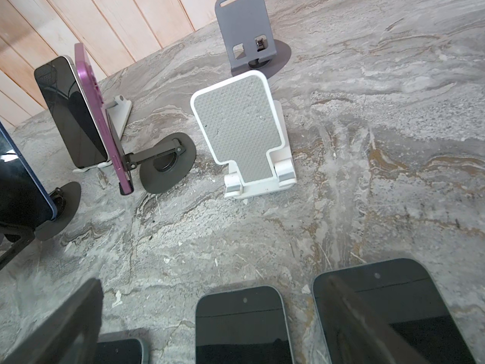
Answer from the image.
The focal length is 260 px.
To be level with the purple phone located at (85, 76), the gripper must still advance fifteen centimetres.
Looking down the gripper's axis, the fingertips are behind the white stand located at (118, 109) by thirty-six centimetres.
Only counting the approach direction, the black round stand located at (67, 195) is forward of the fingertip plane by twenty-six centimetres.
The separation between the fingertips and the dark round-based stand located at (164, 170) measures twenty-four centimetres.
